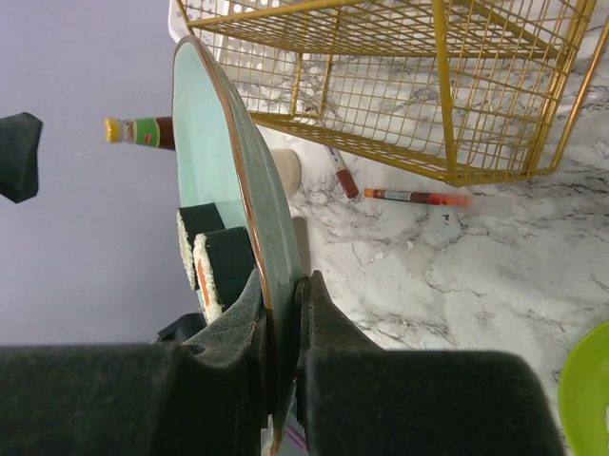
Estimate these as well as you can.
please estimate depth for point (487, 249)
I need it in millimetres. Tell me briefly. Measured from the camera, point (487, 249) is 282 millimetres away.
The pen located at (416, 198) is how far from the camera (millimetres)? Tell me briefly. Relative to the camera, the pen located at (416, 198) sits at a depth of 322 millimetres.
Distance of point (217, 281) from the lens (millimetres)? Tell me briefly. Point (217, 281) lies at roughly 160 millimetres from the camera.
